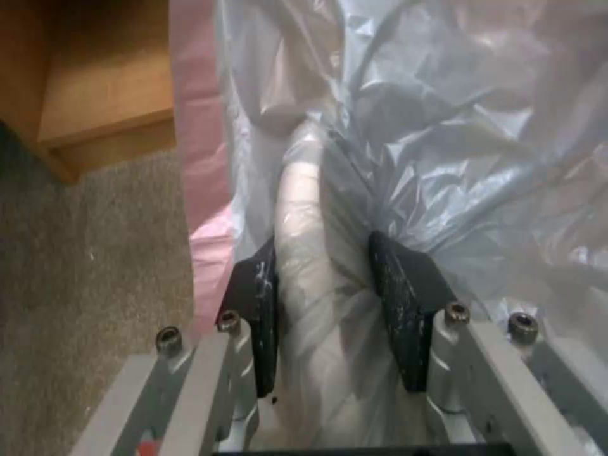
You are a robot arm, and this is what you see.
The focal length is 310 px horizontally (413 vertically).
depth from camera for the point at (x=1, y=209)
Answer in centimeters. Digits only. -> 40
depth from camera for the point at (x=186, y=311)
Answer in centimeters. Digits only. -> 38
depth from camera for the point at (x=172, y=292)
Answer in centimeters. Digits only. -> 38
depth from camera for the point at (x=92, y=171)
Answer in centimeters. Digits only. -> 42
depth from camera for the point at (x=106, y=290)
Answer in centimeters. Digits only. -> 38
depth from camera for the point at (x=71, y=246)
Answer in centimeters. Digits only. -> 39
